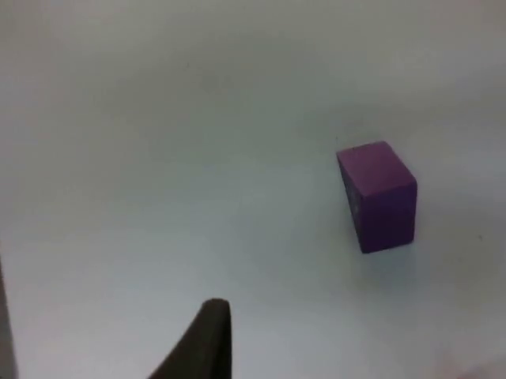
Prompt: Jaw opening for the purple block located at x=380, y=185 in m?
Response: 0.038 metres

Prompt: Measure the purple block located at x=380, y=185 for me, longest side. I need it in m.
Response: 0.057 metres

Prompt: Checking: how far is the purple block located at x=380, y=185 from my camera right now in m?
Response: 0.235 metres

